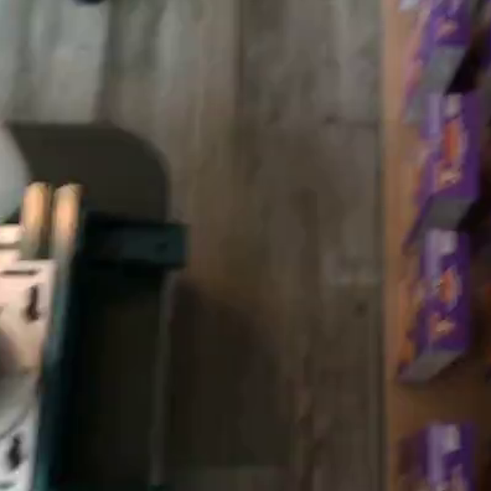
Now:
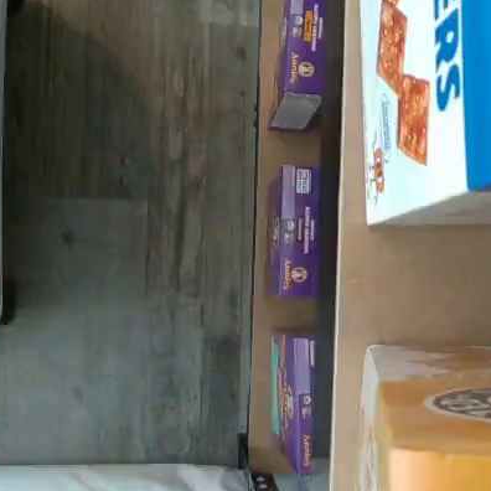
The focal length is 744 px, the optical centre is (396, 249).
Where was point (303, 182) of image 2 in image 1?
[452, 439]
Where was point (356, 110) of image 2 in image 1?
out of view
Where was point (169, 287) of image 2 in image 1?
out of view
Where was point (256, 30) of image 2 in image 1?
[375, 288]
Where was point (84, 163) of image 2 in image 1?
[217, 429]
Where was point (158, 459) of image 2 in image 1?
out of view
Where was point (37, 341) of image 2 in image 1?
out of view
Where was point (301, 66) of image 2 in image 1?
[441, 327]
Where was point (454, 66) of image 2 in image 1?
out of view
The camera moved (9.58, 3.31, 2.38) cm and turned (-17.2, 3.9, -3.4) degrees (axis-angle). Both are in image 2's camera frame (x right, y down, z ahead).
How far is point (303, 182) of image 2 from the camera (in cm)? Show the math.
Match in image 1: (452, 439)
Lens distortion: small
Corrected for the turn = (452, 439) rotated by (17.2, -3.9, 3.4) degrees = (396, 213)
Shift in x = 396 - 303 = 93 px
Pixels from centre = 396 - 396 = 0 px
Depth = (focal length × move right - pixels from centre × move ahead) / shift = (744 × 9.58 - 0 × 2.38) / 93 = (7127.52 - 0) / 93 = 7127.52 / 93 = 76.6 cm
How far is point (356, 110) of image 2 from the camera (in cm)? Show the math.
Match in image 1: out of view, so can't triangulate
Depth by eye ≈ 33.2 cm
